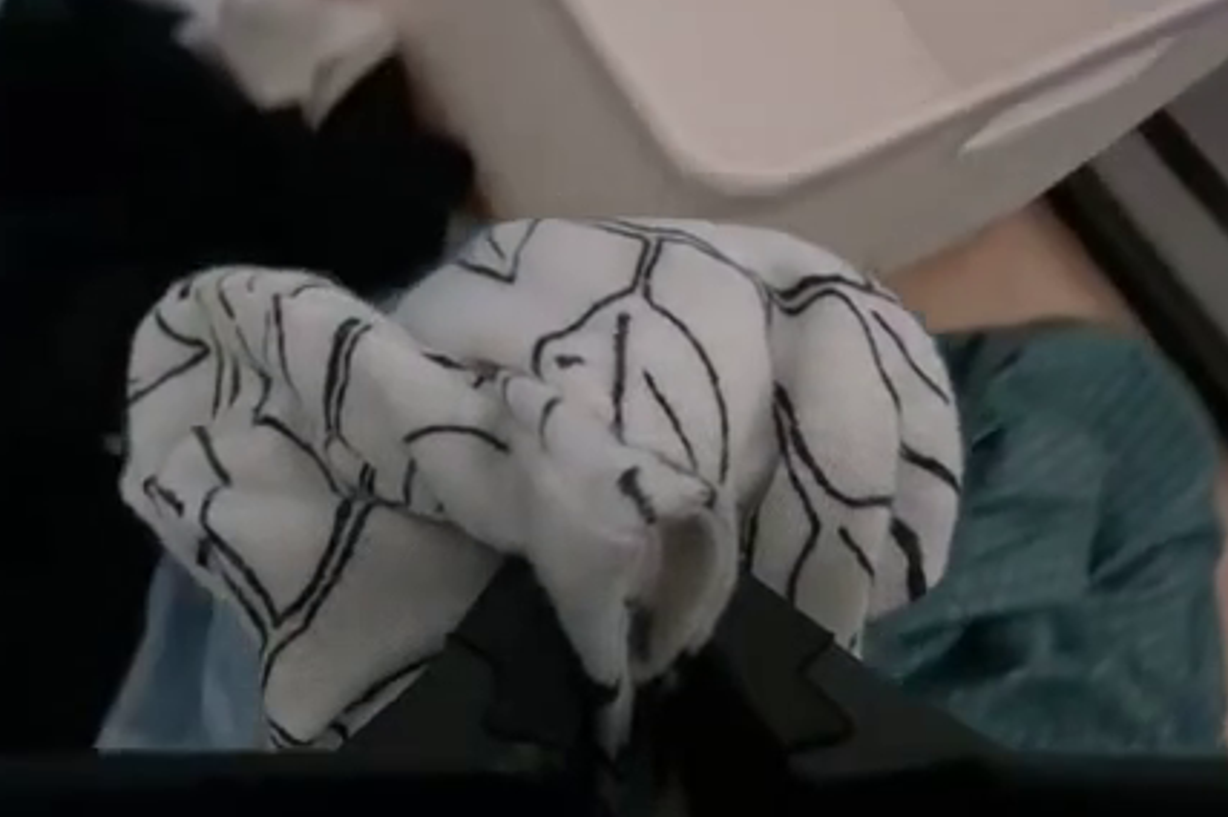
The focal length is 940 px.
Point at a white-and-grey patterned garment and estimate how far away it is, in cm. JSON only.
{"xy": [637, 407], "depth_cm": 9.6}
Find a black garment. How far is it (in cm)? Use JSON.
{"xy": [119, 179], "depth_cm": 33.0}
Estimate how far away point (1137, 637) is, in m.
0.36
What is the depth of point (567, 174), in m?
0.33
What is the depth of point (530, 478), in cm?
8.8
